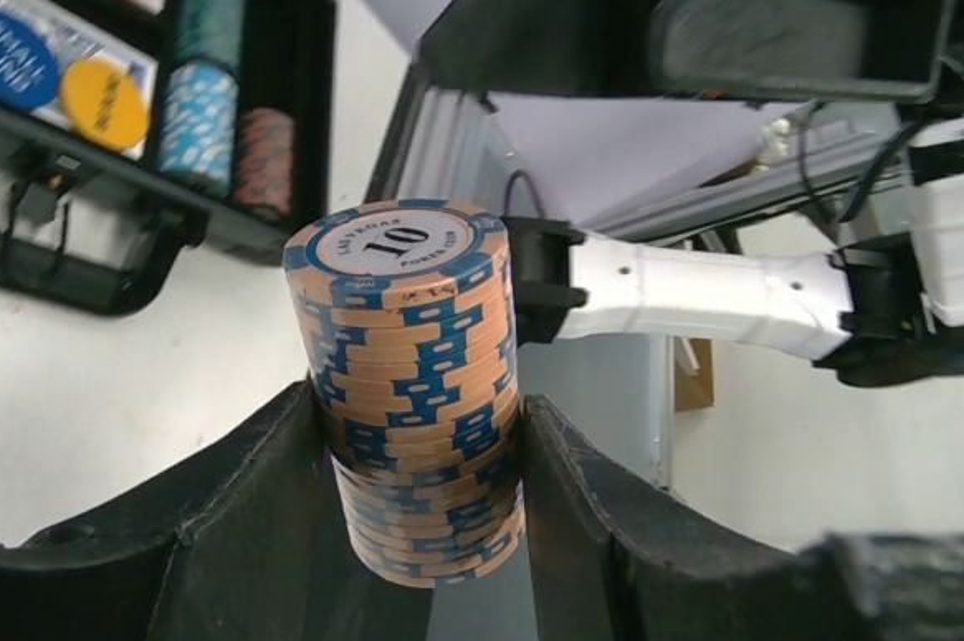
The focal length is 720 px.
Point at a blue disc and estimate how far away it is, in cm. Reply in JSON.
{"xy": [0, 53], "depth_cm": 33.1}
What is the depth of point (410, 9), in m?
0.681
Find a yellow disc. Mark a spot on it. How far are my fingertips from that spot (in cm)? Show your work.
Where the fingertips would meet: pixel (422, 404), depth ≈ 14.9 cm
Yellow disc: pixel (103, 103), depth ≈ 36.8 cm
Forward = object depth − fingertip depth = 36.8 − 14.9 = 21.9 cm
Right of the fingertips ≈ -17.3 cm
Down from the fingertips ≈ -13.0 cm
Total distance = √(forward² + right² + down²) = √(21.9² + (-17.3)² + (-13.0)²) = 30.8 cm
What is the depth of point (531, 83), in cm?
21.6
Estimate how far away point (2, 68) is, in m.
0.330
